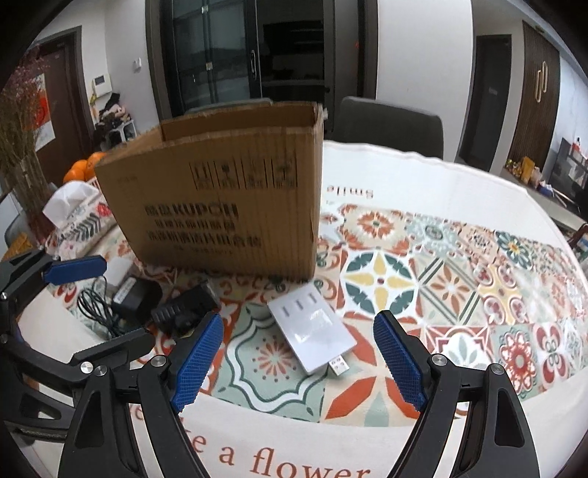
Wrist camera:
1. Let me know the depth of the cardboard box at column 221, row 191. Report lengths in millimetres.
approximately 165 millimetres
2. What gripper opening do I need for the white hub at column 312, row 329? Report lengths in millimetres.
approximately 48 millimetres
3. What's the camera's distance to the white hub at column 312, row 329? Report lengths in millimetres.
approximately 180 millimetres
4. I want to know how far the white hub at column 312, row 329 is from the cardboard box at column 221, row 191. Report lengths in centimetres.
approximately 13.3 centimetres
